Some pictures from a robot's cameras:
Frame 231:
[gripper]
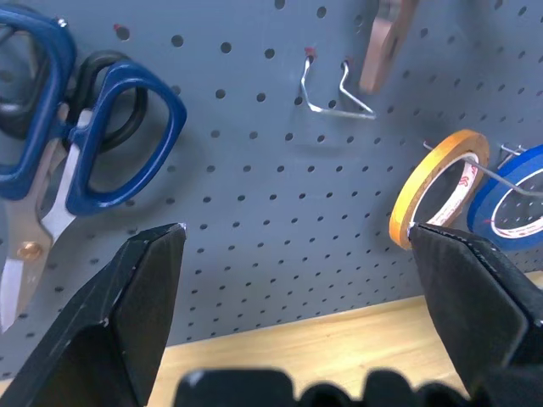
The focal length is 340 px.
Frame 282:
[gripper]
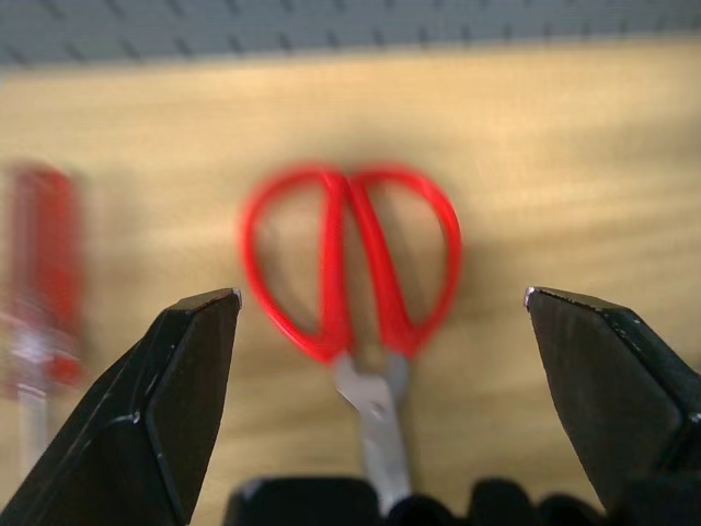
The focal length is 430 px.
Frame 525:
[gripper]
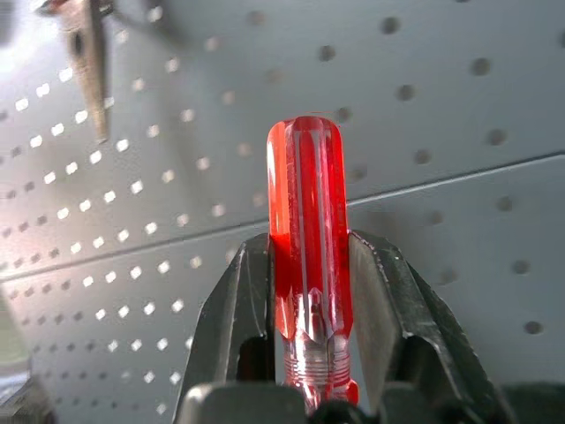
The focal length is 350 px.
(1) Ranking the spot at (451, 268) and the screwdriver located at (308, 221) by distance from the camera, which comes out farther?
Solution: spot at (451, 268)
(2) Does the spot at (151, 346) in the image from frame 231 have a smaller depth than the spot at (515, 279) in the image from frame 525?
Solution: yes
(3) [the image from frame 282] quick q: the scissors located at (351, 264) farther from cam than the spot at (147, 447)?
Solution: yes
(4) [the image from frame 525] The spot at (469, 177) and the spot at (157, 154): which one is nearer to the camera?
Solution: spot at (469, 177)
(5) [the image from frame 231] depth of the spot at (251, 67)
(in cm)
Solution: 18.5
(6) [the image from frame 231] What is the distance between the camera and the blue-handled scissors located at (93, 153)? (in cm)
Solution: 14.9
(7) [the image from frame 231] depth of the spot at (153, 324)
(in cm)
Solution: 7.7
